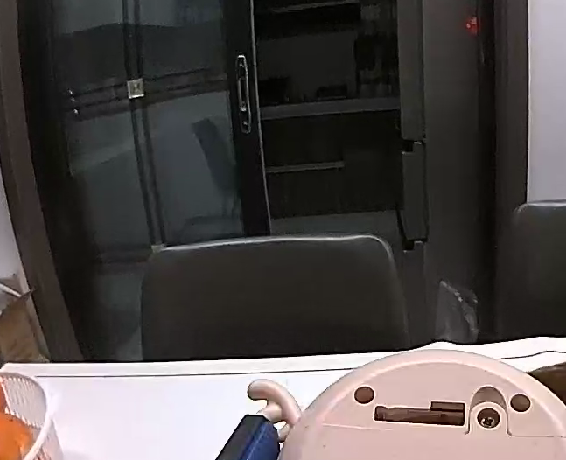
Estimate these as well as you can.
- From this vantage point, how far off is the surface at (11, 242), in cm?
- 160.1 centimetres
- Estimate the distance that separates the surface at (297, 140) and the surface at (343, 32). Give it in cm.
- 72.1 centimetres
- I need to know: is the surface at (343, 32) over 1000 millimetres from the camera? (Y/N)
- Y
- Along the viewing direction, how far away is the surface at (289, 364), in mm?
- 625 millimetres
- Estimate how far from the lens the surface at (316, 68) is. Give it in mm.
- 3261 millimetres
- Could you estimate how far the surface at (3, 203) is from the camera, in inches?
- 61.5 inches
